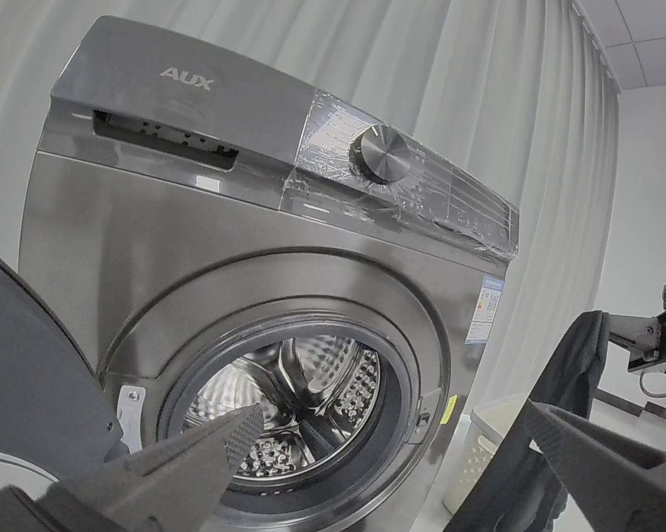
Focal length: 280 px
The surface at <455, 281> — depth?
~352 mm
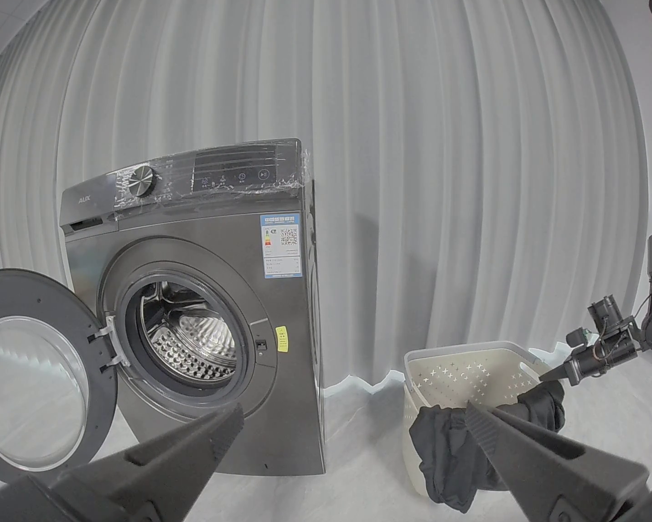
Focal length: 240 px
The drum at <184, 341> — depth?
~697 mm
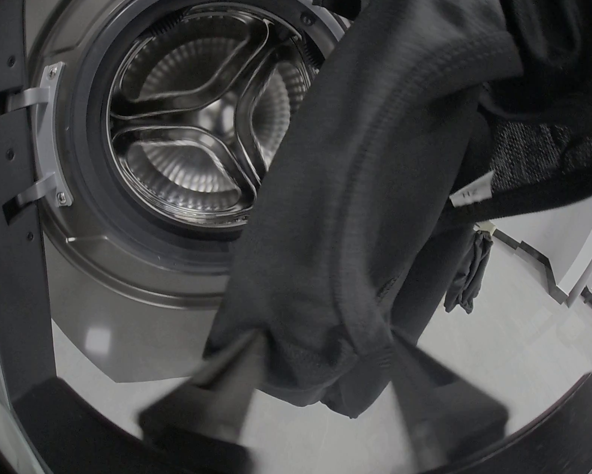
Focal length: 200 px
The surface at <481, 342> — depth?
~473 mm
